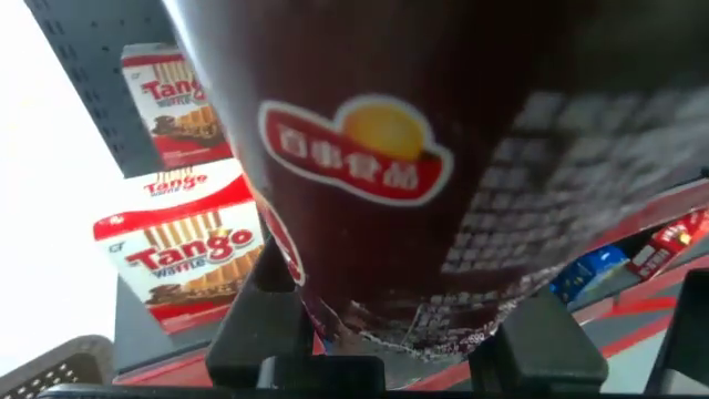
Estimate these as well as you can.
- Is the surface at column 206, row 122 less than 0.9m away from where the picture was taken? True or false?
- True.
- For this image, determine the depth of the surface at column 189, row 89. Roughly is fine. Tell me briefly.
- The depth is 0.42m.
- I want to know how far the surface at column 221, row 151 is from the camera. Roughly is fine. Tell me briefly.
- Looks like 0.48m.
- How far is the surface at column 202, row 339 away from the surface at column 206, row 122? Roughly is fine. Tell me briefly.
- That's roughly 0.27m.
